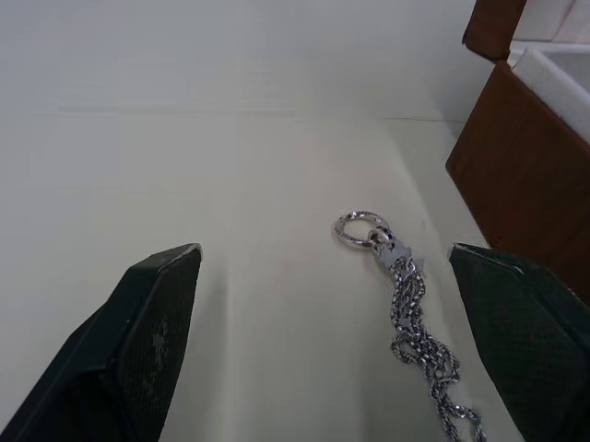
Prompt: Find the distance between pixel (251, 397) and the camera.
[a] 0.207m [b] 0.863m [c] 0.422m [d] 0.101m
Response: d

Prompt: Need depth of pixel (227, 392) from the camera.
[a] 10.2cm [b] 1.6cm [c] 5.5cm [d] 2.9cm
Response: a

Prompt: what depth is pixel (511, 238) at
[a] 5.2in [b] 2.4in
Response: a

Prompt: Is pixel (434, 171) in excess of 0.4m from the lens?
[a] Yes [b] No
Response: b

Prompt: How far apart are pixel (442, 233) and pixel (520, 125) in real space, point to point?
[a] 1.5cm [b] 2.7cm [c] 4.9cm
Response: c

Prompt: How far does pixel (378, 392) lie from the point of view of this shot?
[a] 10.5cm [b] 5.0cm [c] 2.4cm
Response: a

